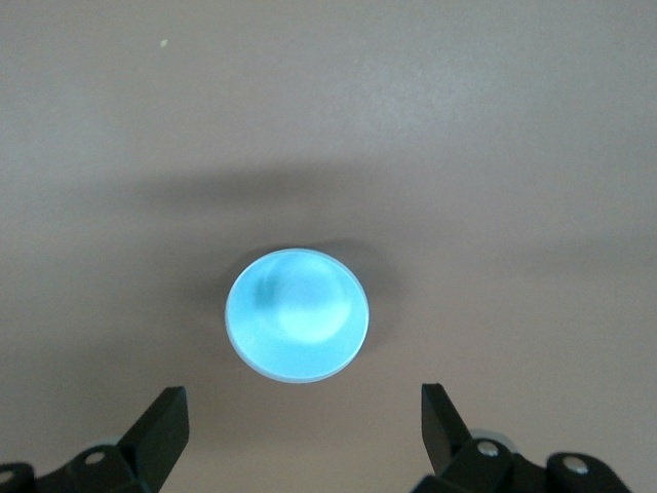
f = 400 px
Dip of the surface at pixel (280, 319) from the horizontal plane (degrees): 11
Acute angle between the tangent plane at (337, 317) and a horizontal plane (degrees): 26
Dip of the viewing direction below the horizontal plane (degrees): 75
